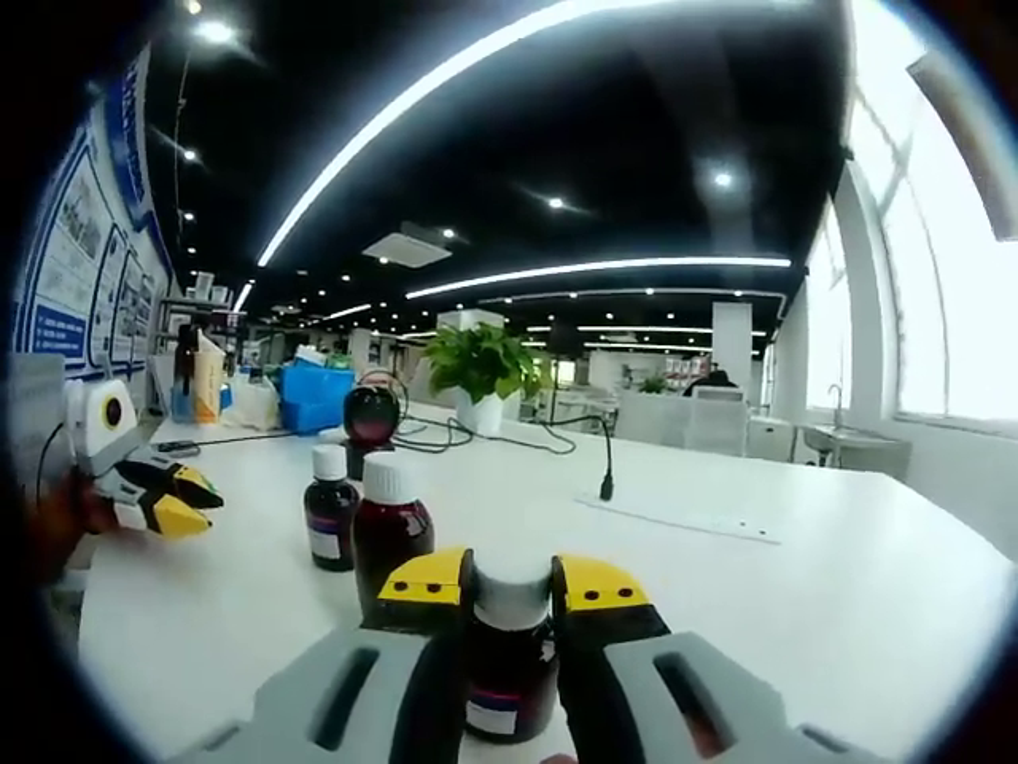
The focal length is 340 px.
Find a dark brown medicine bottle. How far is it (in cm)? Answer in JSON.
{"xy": [393, 532], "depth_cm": 15.0}
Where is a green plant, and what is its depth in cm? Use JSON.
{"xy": [479, 358], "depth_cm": 87.0}
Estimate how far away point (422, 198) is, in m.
3.03
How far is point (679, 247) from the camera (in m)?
3.39
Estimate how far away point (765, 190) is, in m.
2.04
